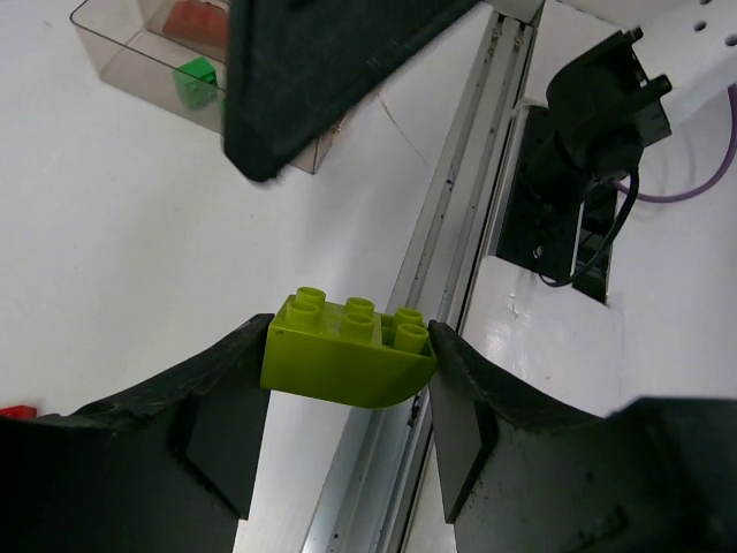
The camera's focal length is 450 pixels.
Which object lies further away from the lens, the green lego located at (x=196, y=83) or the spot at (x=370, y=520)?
The green lego located at (x=196, y=83)
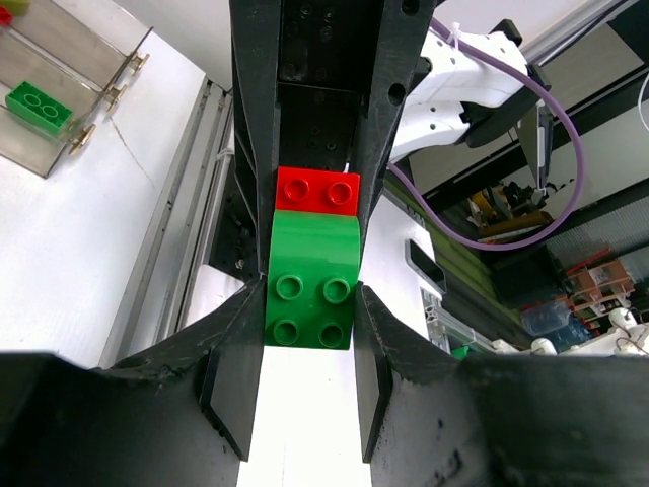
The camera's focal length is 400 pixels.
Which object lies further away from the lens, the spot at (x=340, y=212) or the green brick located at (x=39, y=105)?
The green brick located at (x=39, y=105)
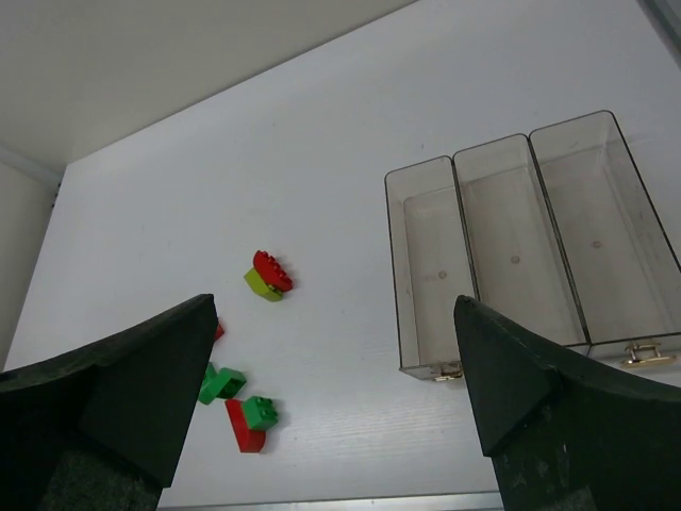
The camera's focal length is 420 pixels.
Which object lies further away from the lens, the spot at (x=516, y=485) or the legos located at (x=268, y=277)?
The legos located at (x=268, y=277)
